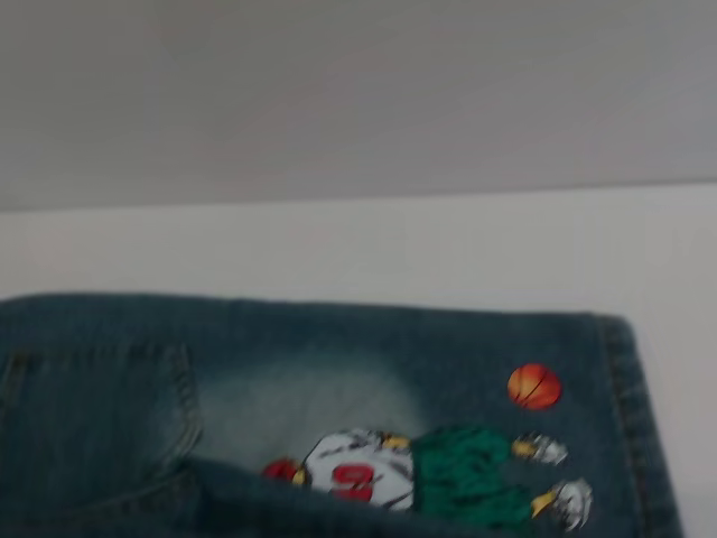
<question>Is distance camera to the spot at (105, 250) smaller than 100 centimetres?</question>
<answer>Yes</answer>
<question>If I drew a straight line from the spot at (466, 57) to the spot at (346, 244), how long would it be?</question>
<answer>15.2 centimetres</answer>
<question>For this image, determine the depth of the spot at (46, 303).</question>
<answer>47.2 centimetres</answer>
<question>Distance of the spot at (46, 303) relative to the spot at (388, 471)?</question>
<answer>27.2 centimetres</answer>
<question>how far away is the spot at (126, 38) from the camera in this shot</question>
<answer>40.0 centimetres</answer>
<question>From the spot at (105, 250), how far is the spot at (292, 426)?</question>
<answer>22.4 centimetres</answer>
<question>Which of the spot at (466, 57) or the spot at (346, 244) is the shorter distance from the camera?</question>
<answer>The spot at (466, 57)</answer>
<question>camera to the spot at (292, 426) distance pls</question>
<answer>38.3 centimetres</answer>
